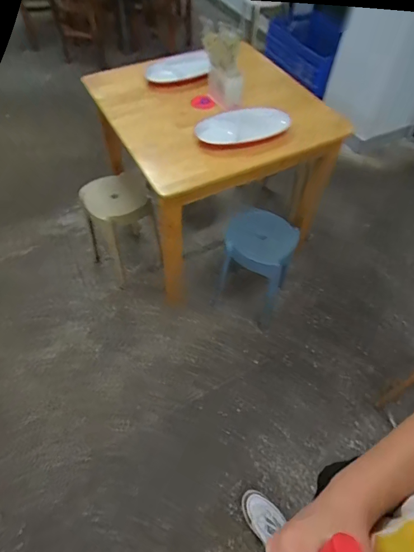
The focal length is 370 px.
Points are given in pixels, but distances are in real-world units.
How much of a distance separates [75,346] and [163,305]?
40.4 cm

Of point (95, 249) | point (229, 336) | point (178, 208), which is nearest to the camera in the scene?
point (178, 208)

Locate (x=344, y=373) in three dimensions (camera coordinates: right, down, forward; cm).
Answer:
(57.1, 40.4, 152.0)

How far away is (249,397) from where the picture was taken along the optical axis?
145.3cm

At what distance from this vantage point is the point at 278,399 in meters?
1.447

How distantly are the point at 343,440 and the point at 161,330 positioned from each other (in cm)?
83.2

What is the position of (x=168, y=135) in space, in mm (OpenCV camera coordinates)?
(-128, -468, 1226)

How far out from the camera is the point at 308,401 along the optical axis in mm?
1453

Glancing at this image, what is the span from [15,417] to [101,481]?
15.70 inches

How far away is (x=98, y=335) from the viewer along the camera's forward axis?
1569mm

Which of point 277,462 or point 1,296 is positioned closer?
point 277,462

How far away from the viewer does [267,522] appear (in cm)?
114.6

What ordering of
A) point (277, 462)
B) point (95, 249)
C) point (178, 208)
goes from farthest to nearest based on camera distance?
point (95, 249) > point (277, 462) > point (178, 208)

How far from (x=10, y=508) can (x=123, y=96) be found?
1.478m

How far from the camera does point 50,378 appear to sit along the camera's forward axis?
4.791ft

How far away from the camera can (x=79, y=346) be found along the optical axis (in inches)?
60.67

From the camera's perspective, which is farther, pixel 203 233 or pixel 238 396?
pixel 203 233

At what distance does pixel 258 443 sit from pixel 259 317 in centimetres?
51.6

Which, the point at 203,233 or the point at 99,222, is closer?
the point at 99,222

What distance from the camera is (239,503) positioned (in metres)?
1.241

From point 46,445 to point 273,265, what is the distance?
1050 mm

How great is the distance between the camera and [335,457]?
4.410 ft

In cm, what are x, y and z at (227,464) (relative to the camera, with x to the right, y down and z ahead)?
(7.3, 67.3, 130.8)
